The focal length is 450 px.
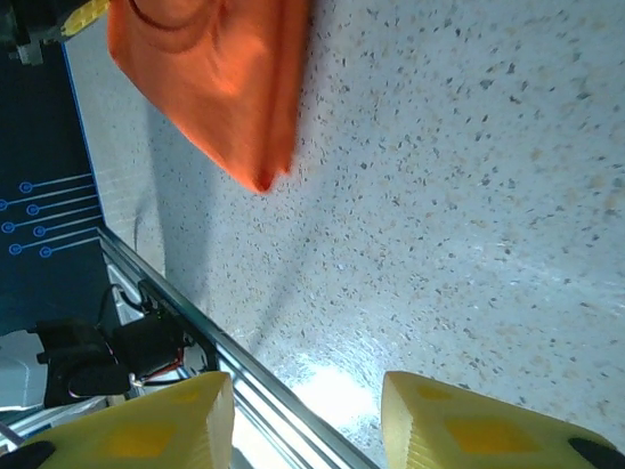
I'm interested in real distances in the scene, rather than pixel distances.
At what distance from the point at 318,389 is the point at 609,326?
202 mm

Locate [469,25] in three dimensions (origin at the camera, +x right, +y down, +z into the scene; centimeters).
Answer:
(5.4, -7.2, 15.3)

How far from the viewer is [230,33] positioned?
215 mm

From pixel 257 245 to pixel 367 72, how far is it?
0.160 metres

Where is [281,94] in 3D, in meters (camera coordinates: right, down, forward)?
(-0.016, -0.071, 0.225)

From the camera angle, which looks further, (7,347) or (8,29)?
(7,347)

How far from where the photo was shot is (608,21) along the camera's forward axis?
123 mm

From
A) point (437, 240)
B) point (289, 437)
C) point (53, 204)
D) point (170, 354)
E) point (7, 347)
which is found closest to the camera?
point (437, 240)

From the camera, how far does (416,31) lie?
170mm

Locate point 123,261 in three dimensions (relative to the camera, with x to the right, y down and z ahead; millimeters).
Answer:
(-285, 41, 665)

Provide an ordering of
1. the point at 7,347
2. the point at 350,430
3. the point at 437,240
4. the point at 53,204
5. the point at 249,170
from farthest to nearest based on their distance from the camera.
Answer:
the point at 53,204, the point at 7,347, the point at 350,430, the point at 249,170, the point at 437,240

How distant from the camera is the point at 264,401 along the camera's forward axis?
1.282 ft

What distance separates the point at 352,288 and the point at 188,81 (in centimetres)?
15.6

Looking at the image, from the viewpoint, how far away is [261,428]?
1.361 feet

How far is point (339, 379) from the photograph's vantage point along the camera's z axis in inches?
11.18

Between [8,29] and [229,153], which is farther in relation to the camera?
[8,29]

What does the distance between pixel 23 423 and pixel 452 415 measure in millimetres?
854

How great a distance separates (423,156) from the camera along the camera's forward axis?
0.184m

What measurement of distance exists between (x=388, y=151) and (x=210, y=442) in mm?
152

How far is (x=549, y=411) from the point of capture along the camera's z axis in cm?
17.3

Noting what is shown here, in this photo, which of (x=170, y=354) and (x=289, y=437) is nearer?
(x=289, y=437)

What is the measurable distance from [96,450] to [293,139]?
7.96 inches

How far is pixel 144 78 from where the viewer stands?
0.313 meters
